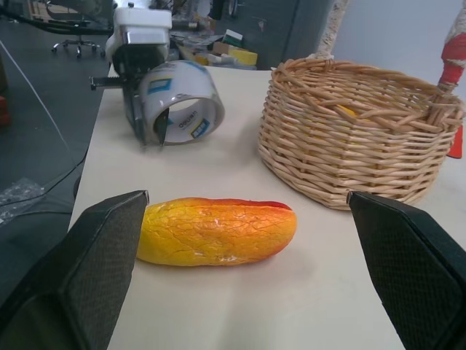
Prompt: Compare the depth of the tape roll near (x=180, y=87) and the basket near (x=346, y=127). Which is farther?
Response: tape roll

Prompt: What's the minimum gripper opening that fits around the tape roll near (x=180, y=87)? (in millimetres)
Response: 80

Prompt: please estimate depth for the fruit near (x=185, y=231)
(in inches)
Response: 7.1

